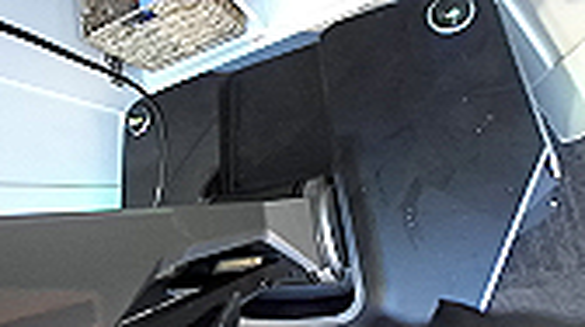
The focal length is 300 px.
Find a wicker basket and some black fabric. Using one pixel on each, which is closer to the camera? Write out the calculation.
Wicker basket: at (154, 36), depth ~ 68.3 cm
Black fabric: at (276, 123), depth ~ 50.9 cm
Compare the depths: 50.9 < 68.3
Answer: black fabric
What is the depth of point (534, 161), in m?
0.332
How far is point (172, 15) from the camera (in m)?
0.629
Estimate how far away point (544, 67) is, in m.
0.444
